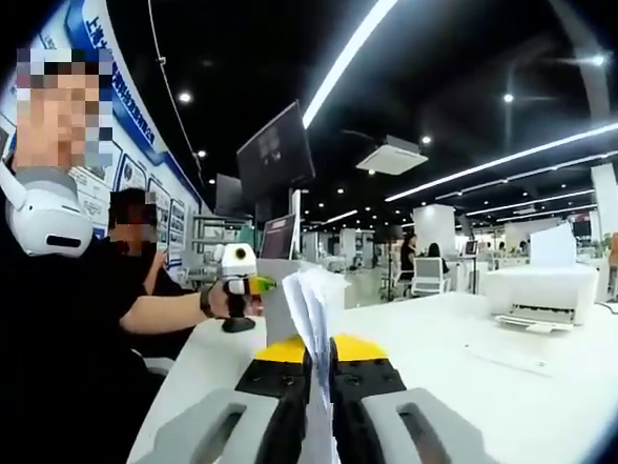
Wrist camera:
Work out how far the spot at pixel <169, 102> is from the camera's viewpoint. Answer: 217 cm
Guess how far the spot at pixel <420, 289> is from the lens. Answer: 282 cm
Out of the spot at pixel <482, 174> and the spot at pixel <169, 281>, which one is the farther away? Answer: the spot at pixel <482, 174>
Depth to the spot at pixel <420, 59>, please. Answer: 158 cm
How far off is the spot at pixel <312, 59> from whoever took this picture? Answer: 183 cm
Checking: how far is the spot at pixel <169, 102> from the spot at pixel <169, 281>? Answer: 244 cm
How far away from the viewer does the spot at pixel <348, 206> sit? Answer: 537 cm
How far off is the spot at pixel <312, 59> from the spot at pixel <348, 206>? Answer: 386 cm
